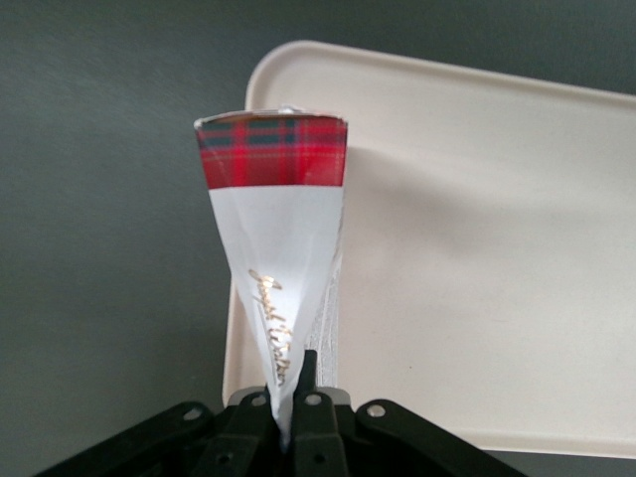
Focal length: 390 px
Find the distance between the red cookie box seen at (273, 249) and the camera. 116mm
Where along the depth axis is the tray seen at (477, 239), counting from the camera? 260mm
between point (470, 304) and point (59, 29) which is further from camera point (470, 304)
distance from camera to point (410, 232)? 255mm
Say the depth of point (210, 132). 116mm
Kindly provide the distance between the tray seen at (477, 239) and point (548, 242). 51mm
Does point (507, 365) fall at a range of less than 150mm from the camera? no
